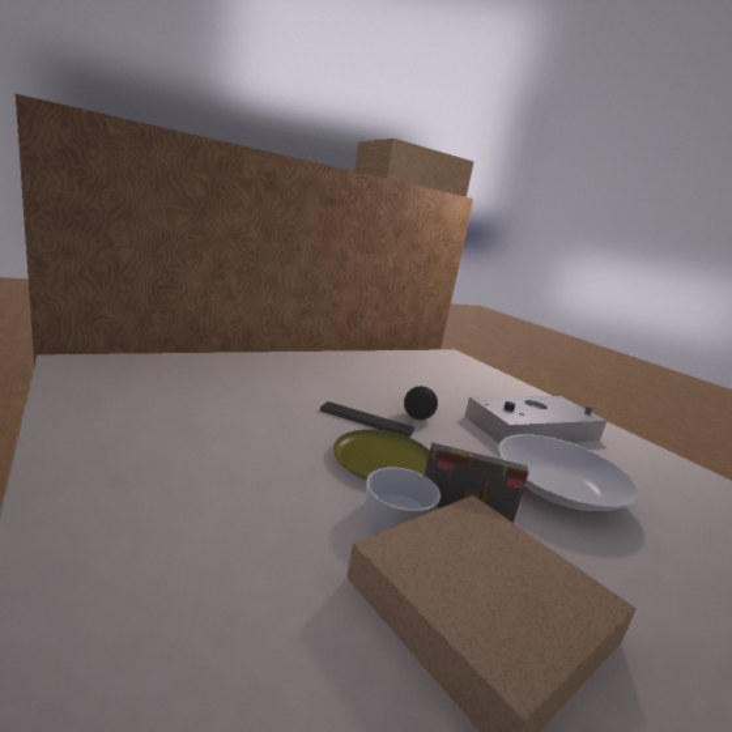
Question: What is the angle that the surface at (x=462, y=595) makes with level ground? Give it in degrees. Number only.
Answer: 0

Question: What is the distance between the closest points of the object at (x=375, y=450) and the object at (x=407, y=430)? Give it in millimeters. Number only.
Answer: 16

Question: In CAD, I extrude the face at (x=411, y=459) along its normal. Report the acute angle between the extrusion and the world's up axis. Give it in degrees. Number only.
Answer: 0

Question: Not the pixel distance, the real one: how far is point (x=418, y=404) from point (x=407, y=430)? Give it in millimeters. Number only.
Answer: 56

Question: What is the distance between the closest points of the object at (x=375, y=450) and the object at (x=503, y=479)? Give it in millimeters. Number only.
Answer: 11

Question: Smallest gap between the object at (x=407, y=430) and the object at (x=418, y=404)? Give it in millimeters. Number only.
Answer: 31

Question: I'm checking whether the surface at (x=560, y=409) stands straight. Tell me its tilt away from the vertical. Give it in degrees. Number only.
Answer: 90

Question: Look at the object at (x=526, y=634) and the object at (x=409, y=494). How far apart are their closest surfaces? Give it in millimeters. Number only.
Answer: 7

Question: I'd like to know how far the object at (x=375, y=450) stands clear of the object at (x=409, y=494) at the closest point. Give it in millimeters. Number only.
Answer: 7

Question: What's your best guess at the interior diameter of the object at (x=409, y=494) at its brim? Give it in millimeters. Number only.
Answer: 76

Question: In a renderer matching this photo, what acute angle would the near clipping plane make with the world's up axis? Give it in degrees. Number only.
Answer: 18

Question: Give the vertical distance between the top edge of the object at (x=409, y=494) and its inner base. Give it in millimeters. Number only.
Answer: 32

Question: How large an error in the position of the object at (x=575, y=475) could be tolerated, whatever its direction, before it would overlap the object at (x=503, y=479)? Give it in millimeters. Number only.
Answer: 40

